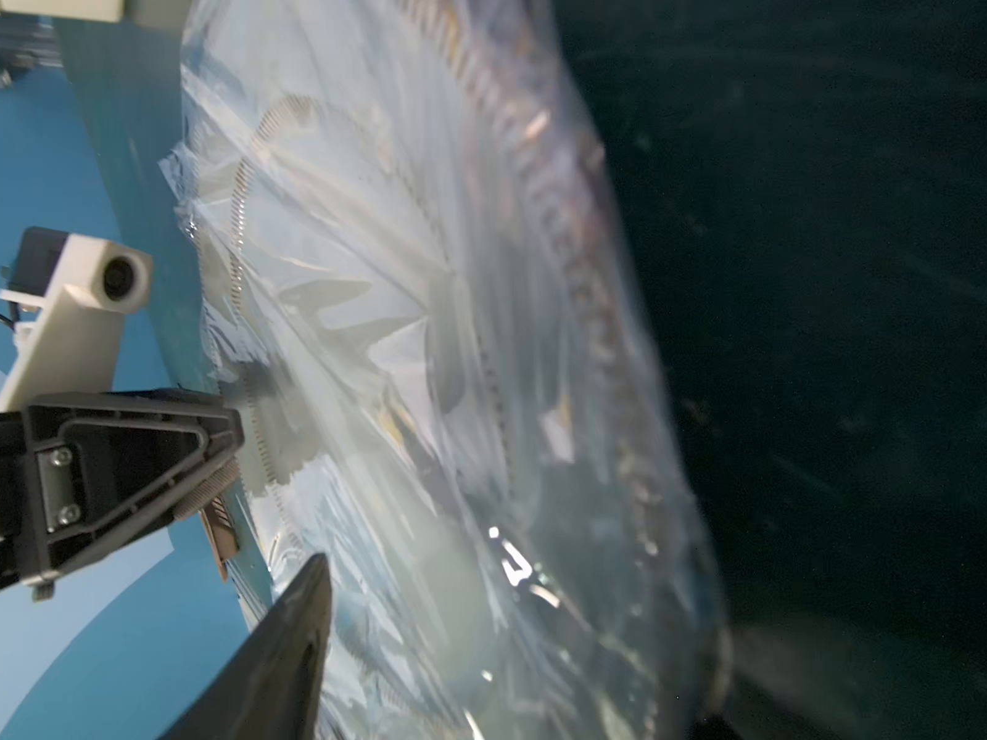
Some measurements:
Which ways, and how much each, should the gripper shift so its fingertips land on the plastic wrap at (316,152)?
A: 3cm right, 8cm down, 5cm forward B: 3cm left, 8cm up, 5cm forward C: 3cm right, 8cm up, 5cm forward D: 3cm left, 8cm down, 5cm forward
B
